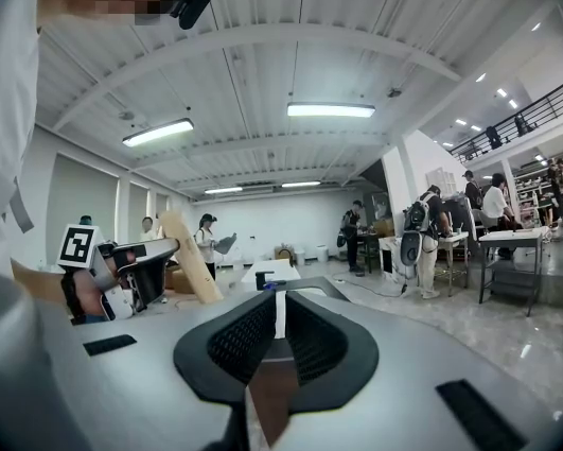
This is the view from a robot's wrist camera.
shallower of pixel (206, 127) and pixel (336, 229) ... pixel (206, 127)
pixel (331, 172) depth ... 4.55 metres
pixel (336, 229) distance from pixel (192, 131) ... 4.66 metres
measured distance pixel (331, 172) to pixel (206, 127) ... 3.62 metres
